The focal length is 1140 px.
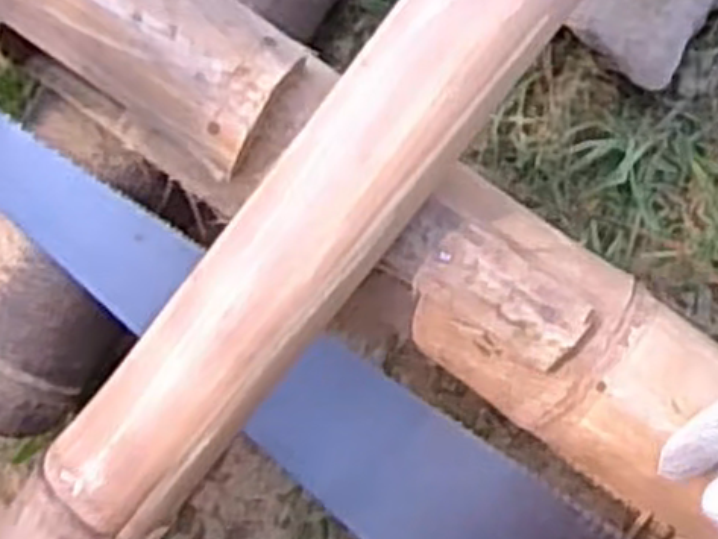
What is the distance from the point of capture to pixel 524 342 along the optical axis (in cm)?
51.2

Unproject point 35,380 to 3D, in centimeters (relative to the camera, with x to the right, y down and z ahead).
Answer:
(-17.0, 5.9, 62.7)

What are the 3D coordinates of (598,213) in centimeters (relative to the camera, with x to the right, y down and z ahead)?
(13.6, -3.2, 64.0)

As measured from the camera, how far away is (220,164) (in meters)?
0.521

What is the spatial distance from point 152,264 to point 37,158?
80 mm

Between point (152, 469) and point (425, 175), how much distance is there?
6.73 inches

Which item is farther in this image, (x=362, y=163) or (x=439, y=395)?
(x=439, y=395)

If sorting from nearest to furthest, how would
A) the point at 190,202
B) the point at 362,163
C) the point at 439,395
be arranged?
the point at 362,163
the point at 190,202
the point at 439,395

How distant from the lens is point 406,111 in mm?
464

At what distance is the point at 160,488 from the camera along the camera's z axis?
50.1 cm

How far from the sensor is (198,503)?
0.697m

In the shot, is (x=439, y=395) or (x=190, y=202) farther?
(x=439, y=395)

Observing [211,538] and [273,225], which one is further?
[211,538]

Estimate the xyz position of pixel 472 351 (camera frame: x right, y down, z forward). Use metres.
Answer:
(0.053, 0.038, 0.529)

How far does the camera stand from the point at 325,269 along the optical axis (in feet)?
1.564

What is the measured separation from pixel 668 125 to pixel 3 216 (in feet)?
1.190

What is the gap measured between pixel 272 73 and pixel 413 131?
0.082 m

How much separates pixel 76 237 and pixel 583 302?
0.887 feet

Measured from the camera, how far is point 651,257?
2.079 ft

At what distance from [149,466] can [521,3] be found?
0.247 meters

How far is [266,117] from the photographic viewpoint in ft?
1.727

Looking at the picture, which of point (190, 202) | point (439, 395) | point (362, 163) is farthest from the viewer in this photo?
point (439, 395)

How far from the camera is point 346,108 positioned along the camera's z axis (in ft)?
1.550
